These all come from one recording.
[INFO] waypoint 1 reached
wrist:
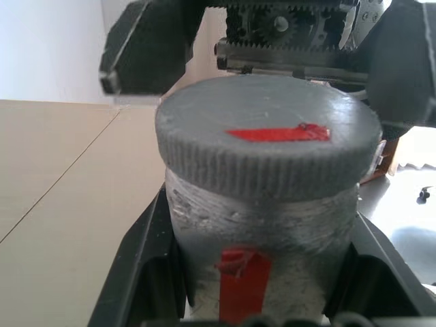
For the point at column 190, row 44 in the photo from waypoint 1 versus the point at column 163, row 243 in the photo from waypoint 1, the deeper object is the point at column 190, row 44 in the photo from waypoint 1.
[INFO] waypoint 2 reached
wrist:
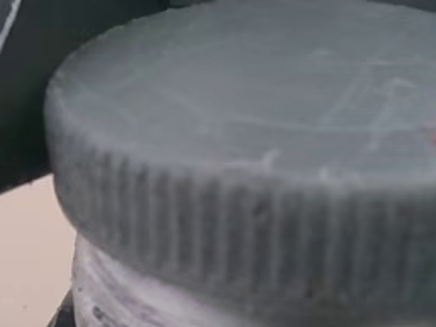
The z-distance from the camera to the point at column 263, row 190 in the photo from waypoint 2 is five centimetres.
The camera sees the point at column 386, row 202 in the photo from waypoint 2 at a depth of five centimetres.
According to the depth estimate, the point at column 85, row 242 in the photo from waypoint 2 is six centimetres from the camera.
